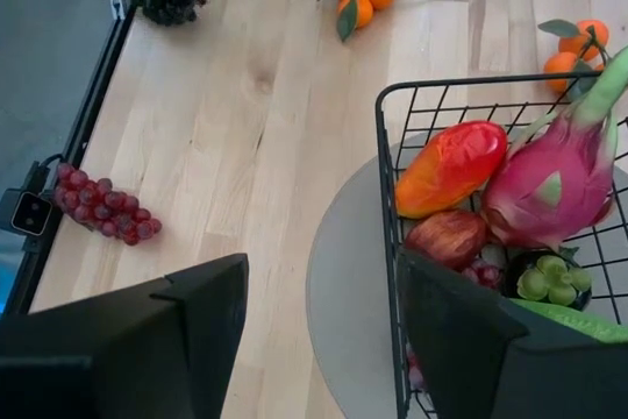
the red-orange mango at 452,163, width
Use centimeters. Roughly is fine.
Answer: Probably around 6 cm.
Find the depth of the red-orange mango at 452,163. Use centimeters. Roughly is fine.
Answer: Its depth is about 33 cm.
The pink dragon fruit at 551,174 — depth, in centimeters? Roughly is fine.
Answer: 29 cm.
